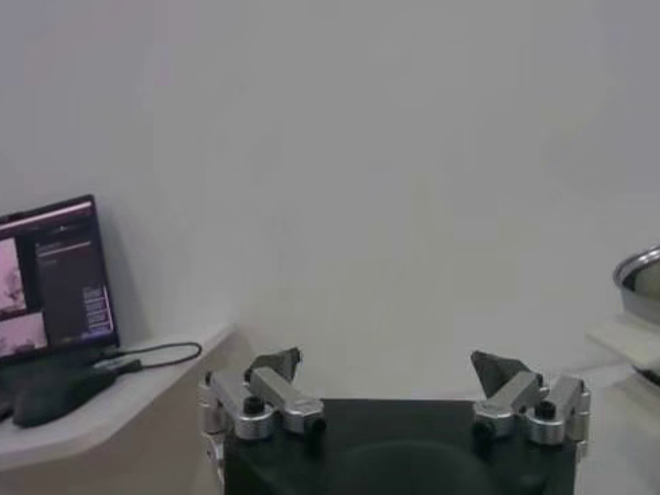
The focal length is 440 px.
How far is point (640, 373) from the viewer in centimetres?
35.8

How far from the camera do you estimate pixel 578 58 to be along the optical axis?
0.61 metres

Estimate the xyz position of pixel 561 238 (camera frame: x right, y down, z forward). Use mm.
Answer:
(353, -13, 644)

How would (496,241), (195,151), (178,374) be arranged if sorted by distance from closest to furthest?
(178,374) < (496,241) < (195,151)

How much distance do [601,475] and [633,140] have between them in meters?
0.46

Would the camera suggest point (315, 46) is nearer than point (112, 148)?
Yes

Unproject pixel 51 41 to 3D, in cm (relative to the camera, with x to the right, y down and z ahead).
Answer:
(-44.4, -33.1, 74.9)

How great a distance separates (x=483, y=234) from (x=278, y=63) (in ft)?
1.35

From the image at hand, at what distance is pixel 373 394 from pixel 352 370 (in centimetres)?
5.2

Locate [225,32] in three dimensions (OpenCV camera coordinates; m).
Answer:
(-0.161, -0.332, 0.702)

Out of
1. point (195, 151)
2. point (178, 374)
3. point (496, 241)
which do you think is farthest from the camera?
point (195, 151)

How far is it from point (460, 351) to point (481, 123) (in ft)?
1.17

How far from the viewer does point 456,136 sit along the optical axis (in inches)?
25.85

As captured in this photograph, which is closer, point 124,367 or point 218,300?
point 124,367

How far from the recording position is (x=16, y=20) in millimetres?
755

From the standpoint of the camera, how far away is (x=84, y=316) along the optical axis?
730mm

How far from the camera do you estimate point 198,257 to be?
2.458ft

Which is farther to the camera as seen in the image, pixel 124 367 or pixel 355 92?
pixel 355 92

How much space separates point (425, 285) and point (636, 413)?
1.234ft

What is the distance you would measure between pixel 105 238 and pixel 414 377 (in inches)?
22.10

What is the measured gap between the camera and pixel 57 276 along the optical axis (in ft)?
2.42

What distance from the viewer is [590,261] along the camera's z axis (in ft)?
2.10

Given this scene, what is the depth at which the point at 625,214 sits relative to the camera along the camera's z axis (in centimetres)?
62.0
